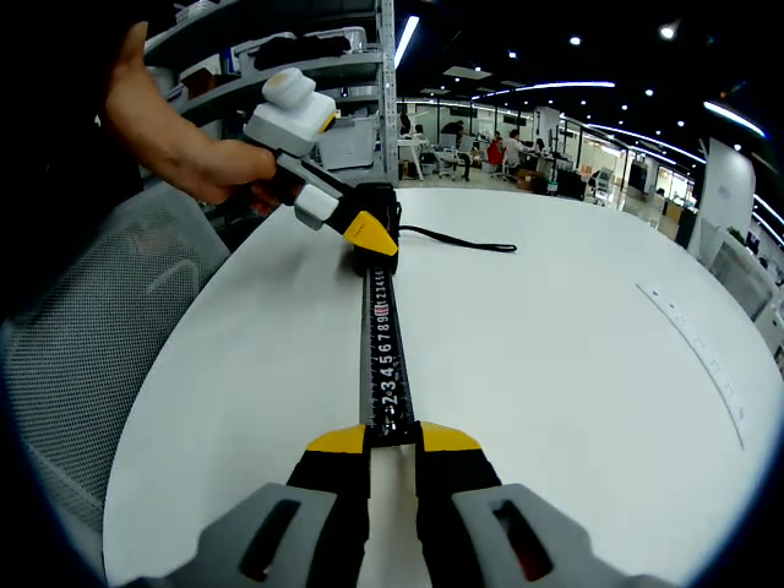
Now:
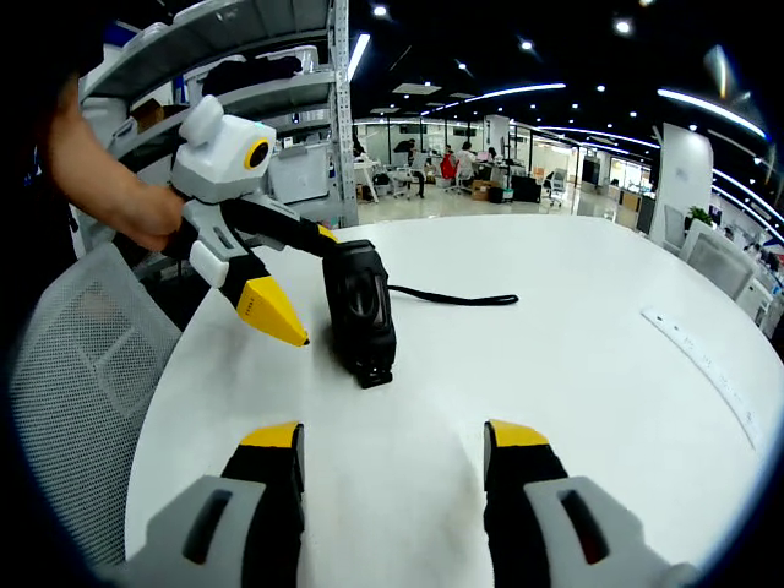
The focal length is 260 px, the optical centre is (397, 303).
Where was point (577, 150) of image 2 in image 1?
[626, 153]
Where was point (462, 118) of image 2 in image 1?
[512, 106]
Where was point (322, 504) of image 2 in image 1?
[317, 357]
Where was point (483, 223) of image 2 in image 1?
[507, 198]
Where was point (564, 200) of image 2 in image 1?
[608, 201]
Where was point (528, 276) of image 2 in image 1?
[533, 238]
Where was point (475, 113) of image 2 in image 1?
[526, 103]
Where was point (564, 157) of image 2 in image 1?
[612, 158]
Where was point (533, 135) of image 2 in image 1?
[583, 132]
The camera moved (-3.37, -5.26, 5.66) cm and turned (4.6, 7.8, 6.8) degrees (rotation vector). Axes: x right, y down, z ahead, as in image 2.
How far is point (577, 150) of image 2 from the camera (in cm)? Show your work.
Same point in image 1: (626, 153)
Lens distortion: too large to triangulate
Depth ~ 449.1 cm
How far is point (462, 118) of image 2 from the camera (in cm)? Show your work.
Same point in image 1: (512, 106)
Lens distortion: too large to triangulate
Depth ~ 499.5 cm
